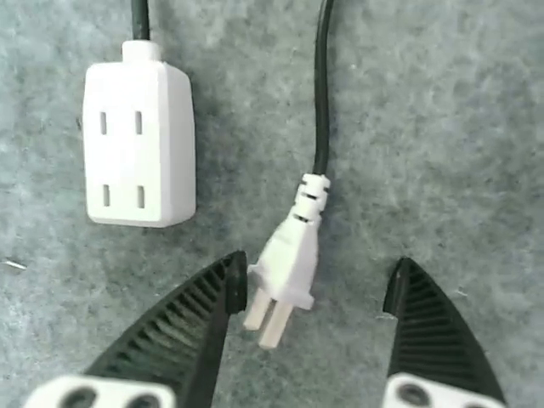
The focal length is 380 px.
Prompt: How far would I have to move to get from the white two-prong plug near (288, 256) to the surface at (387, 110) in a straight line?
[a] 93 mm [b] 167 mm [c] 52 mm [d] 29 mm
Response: [c]

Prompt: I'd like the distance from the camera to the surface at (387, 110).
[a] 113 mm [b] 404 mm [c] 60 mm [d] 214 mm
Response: [a]

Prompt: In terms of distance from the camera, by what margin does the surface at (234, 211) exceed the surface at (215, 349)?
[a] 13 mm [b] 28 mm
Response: [b]

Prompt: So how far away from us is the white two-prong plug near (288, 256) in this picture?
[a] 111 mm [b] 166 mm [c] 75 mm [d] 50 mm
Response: [a]

